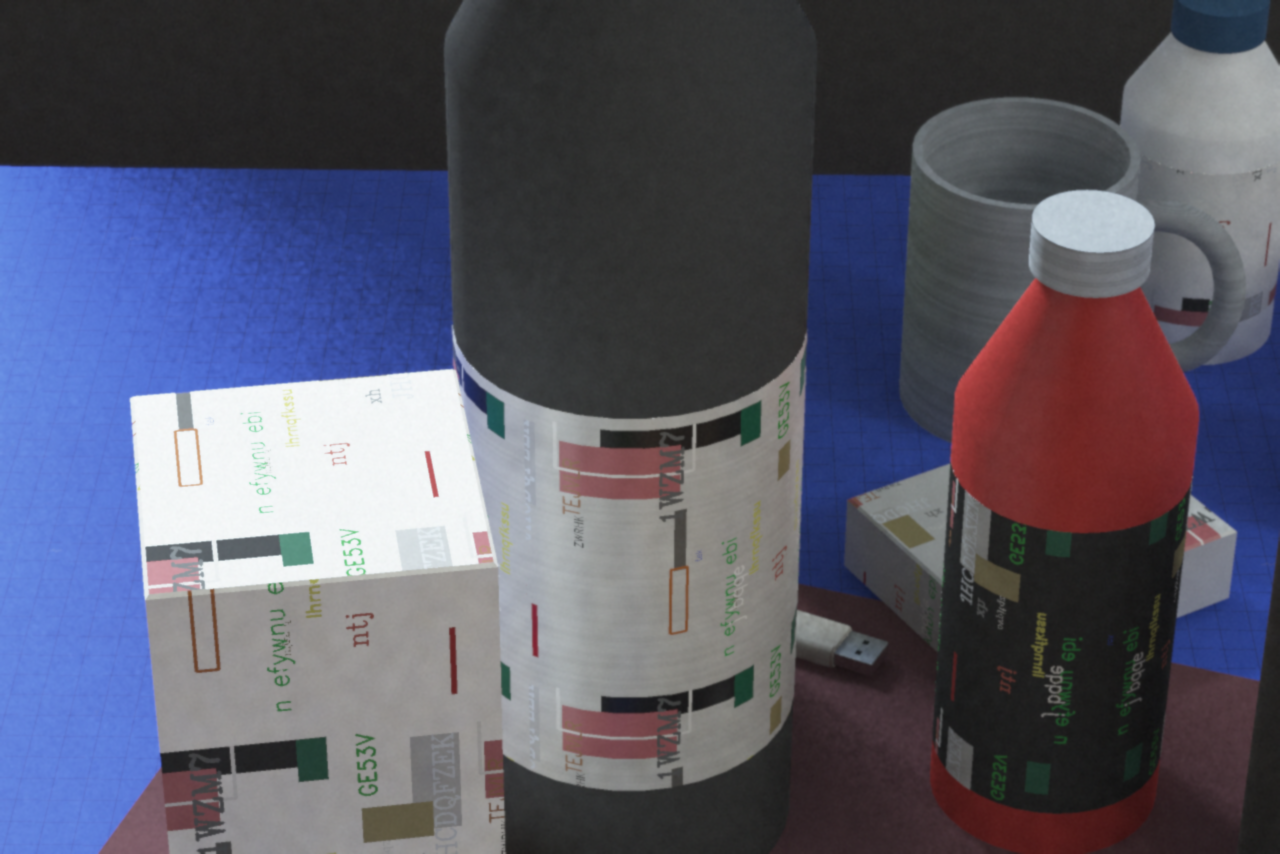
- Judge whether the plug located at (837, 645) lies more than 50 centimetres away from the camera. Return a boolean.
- true
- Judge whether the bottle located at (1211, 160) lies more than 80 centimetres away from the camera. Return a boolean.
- true
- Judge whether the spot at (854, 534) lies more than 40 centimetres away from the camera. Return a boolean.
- true
